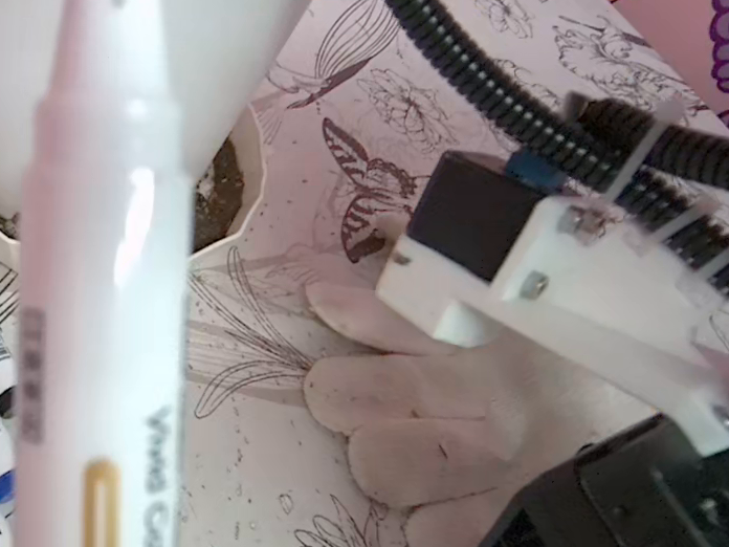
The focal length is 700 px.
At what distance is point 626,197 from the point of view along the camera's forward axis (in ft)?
0.690

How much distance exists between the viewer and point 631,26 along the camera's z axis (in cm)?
68.3

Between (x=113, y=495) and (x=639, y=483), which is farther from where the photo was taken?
(x=639, y=483)

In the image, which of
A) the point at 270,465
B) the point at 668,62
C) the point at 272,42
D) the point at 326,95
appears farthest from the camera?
the point at 668,62

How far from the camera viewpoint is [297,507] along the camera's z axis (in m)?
0.259

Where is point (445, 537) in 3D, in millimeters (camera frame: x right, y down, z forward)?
(27, 91, 285)

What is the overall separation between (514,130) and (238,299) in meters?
0.130

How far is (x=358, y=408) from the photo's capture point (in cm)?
29.8

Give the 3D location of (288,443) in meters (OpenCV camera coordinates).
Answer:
(-0.028, 0.060, 0.272)

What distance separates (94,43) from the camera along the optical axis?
1.84 inches

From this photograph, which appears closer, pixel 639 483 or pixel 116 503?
pixel 116 503

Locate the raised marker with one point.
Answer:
[111, 369]

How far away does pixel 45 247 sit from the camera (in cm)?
4.4

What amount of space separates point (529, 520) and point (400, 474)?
0.302ft

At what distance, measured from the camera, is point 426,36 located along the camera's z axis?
19.8 cm

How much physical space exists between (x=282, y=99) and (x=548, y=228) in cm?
21.7

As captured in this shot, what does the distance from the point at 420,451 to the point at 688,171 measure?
0.135m

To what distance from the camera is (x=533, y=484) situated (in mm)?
195
